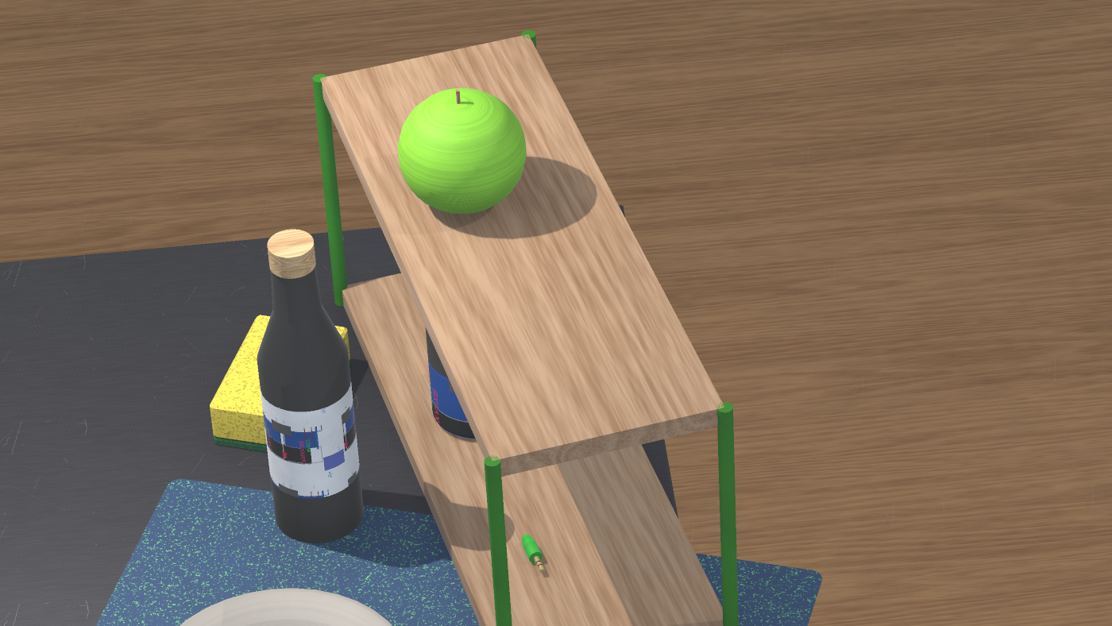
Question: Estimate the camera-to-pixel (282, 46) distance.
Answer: Depth: 4.87 meters.

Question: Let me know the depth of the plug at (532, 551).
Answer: Approximately 2.76 meters.

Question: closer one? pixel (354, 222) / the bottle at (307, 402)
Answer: The bottle at (307, 402) is closer to the camera.

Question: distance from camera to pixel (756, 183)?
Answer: 4.62 meters from the camera.

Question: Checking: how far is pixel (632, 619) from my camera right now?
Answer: Close to 2.71 meters.

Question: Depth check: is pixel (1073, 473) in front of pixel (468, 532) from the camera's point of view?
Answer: no

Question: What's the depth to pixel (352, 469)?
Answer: Close to 2.79 meters.

